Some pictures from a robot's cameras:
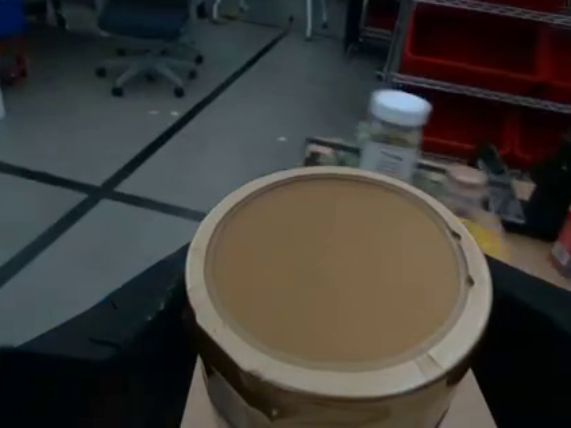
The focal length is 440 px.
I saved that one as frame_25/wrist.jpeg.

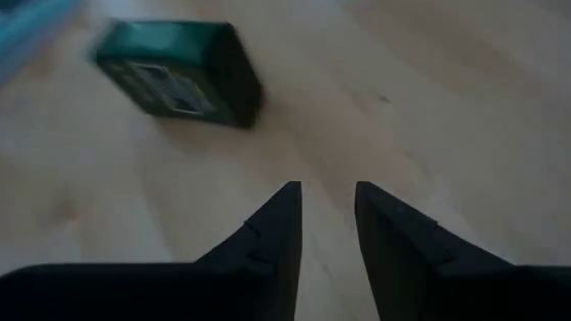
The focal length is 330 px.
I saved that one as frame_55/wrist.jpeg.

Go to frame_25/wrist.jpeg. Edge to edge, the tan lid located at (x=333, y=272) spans 0.06 m.
